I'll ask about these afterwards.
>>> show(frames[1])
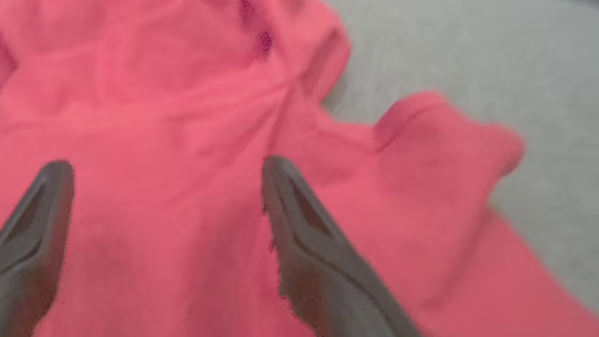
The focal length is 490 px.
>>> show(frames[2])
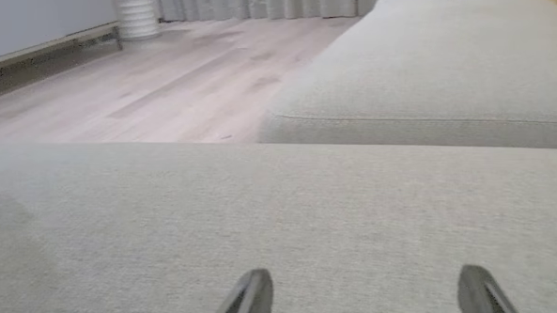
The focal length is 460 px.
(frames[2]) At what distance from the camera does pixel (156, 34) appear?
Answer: approx. 149.7 inches
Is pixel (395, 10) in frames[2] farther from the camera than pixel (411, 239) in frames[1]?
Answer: yes
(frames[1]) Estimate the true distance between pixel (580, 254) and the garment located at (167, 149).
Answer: approx. 5.5 inches
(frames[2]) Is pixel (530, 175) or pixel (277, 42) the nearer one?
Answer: pixel (530, 175)
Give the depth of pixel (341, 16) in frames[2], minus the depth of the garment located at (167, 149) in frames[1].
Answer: 147.6 inches
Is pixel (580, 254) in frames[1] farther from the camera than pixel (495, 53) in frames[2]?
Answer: no
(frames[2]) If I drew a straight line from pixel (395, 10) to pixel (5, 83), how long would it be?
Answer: approx. 91.8 inches
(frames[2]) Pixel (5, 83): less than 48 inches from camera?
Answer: no
